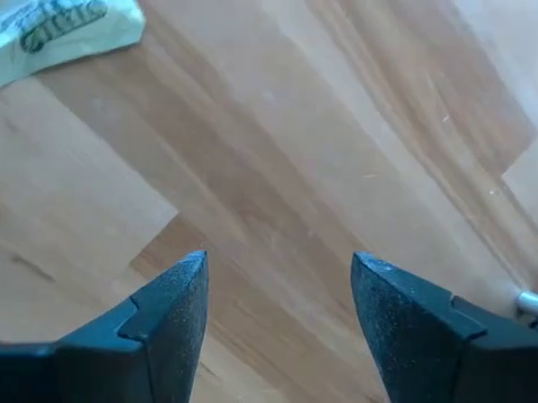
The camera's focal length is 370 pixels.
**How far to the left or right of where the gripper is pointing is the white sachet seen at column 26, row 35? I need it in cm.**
9.3 centimetres left.

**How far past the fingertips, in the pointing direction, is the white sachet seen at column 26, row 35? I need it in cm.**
~5.1 centimetres.

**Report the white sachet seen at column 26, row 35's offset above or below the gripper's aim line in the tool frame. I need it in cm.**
6.7 centimetres up.

